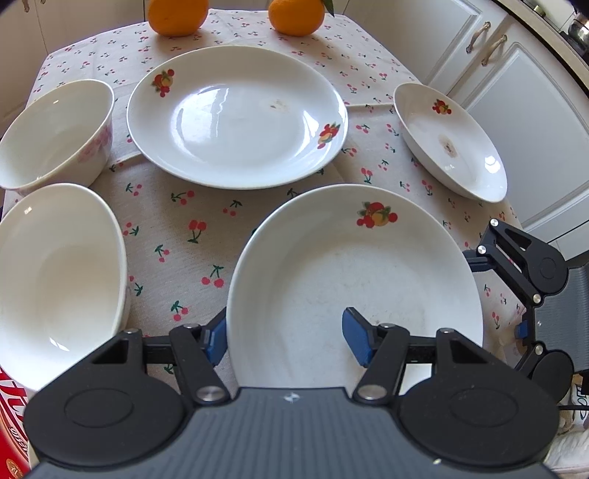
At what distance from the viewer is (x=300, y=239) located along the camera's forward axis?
0.17m

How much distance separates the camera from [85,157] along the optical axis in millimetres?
130

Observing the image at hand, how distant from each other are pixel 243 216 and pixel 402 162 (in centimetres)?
17.6

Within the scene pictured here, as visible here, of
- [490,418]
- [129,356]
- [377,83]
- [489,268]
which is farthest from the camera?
[377,83]

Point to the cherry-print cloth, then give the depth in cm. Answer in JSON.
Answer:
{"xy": [184, 228], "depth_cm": 17.8}

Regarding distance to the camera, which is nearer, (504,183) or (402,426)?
(402,426)

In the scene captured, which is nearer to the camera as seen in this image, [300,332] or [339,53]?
[300,332]

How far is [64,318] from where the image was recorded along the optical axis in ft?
0.42

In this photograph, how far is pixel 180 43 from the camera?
25.5cm

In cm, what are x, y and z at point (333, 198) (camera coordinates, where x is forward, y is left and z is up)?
(17.5, -2.7, 3.2)

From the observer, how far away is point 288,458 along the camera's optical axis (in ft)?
0.13

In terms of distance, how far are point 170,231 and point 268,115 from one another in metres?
0.14

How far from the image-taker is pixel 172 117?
208 mm

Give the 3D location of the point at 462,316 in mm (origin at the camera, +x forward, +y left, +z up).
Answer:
(169, -126, -51)

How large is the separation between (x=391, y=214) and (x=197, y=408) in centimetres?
17.4

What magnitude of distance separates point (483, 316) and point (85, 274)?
0.33 m

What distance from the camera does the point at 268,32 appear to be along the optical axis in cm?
30.5

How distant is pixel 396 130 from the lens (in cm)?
27.8
